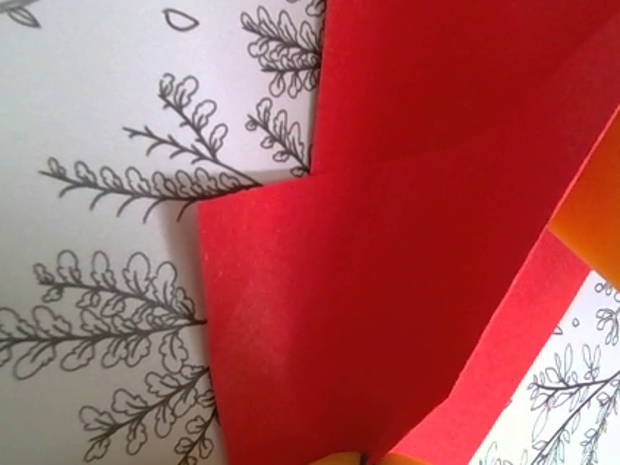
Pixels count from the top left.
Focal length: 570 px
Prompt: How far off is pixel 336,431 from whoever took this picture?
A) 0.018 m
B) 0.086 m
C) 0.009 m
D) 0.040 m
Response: B

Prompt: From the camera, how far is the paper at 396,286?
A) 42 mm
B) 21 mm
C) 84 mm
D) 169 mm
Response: C

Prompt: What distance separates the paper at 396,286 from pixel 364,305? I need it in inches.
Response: 0.2 in

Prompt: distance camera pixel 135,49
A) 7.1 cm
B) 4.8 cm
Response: A

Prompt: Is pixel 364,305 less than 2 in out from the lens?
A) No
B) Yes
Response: A

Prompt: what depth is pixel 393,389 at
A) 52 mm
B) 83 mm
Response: B

